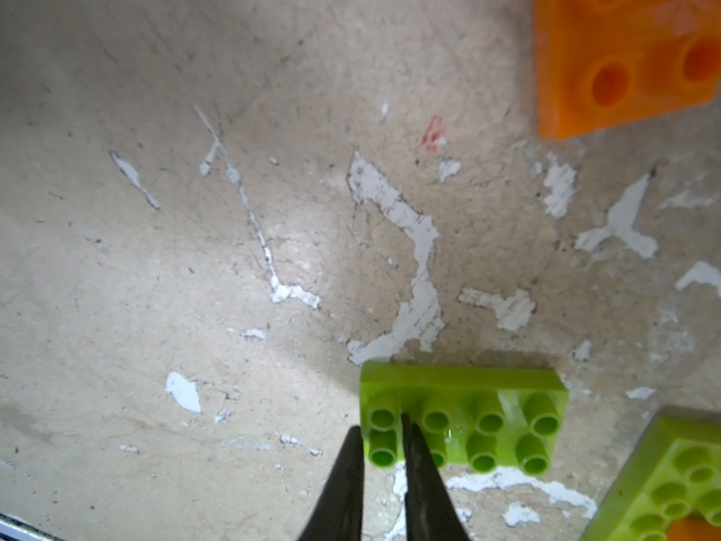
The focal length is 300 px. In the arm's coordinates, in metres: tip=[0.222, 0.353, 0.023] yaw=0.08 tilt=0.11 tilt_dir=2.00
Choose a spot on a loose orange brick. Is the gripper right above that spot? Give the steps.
Loose orange brick: pixel (629, 60)
Spot straight below the gripper: (383, 443)
Error right in the picture ~ 0.048 m
Error up in the picture ~ 0.095 m
Picture right, in the arm's axes = (cos(yaw), sin(yaw)) = (cos(0.08), sin(0.08)) = (0.997, 0.080)
Picture up, in the arm's axes = (-sin(yaw), cos(yaw)) = (-0.080, 0.997)
Move = error right * picture right + error up * picture up = 0.048 * (0.997, 0.080) + 0.095 * (-0.080, 0.997) = (0.040, 0.099) m
Target = tip + move = (0.222, 0.353) + (0.040, 0.099) = (0.262, 0.452) m
Distance to move = sqrt(0.040**2 + 0.099**2) = 0.107 m
Lined up (within 0.02 m)? 0.107 >= 0.02, so no
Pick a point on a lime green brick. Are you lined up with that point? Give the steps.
Lime green brick: pixel (462, 417)
Spot straight below the gripper: (383, 443)
Error right in the picture ~ 0.025 m
Error up in the picture ~ 0.008 m
Picture right, in the arm's axes = (cos(yaw), sin(yaw)) = (cos(0.08), sin(0.08)) = (0.997, 0.080)
Picture up, in the arm's axes = (-sin(yaw), cos(yaw)) = (-0.080, 0.997)
Move = error right * picture right + error up * picture up = 0.025 * (0.997, 0.080) + 0.008 * (-0.080, 0.997) = (0.024, 0.010) m
Target = tip + move = (0.222, 0.353) + (0.024, 0.010) = (0.246, 0.363) m
Distance to move = sqrt(0.024**2 + 0.010**2) = 0.026 m
Lined up (within 0.02 m)? 0.026 >= 0.02, so no
